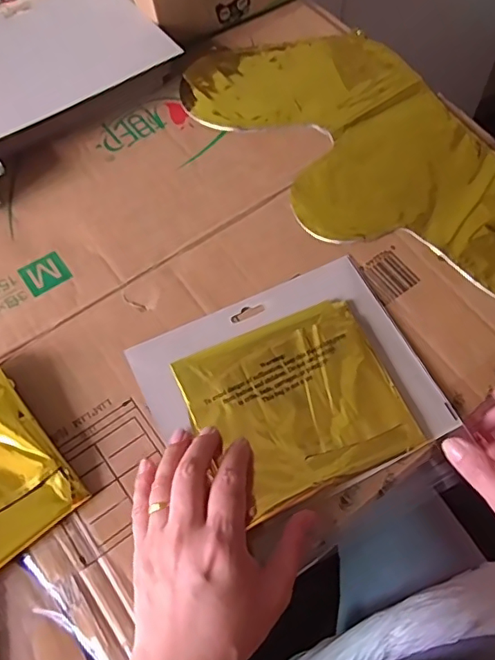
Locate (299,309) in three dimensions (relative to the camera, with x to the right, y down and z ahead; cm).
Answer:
(4.2, -1.6, 42.1)

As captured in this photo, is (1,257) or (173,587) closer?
(173,587)

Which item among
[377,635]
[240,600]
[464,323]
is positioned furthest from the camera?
[377,635]

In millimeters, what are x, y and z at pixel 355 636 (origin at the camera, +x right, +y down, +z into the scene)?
(99, 281, 471)

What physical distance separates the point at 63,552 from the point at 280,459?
0.504ft

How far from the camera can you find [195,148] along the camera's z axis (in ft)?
1.688

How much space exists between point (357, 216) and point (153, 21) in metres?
0.294

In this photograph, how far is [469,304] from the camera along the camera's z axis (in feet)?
1.388

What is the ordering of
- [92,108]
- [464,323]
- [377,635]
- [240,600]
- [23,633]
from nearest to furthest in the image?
[240,600], [23,633], [464,323], [377,635], [92,108]

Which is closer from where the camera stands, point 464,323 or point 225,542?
point 225,542

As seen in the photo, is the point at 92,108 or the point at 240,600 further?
the point at 92,108

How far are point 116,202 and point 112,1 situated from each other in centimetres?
23.7

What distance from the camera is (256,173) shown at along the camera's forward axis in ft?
1.613

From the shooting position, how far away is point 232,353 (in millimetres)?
400

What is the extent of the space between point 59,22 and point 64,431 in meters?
0.423

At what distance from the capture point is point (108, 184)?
498 millimetres

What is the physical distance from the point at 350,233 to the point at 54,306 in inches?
9.79

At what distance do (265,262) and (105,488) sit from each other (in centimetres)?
21.3

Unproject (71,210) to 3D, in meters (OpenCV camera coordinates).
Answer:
(-0.153, -0.104, 0.488)

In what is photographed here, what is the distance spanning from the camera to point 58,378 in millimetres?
408

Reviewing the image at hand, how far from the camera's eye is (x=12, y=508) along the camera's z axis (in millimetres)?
359

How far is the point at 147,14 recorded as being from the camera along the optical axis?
54.9cm

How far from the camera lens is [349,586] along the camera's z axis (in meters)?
0.596
